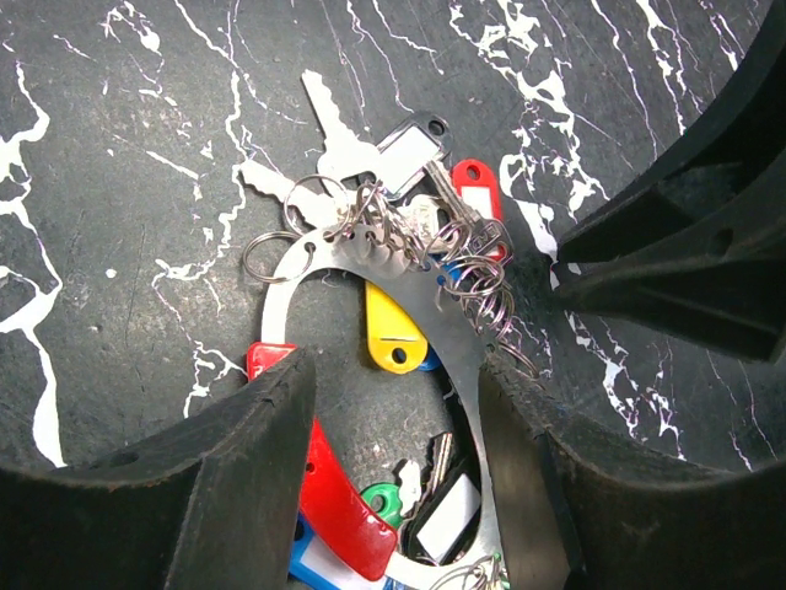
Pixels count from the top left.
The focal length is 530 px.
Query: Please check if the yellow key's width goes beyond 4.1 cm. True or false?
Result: False.
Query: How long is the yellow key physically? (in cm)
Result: Around 2.7 cm.
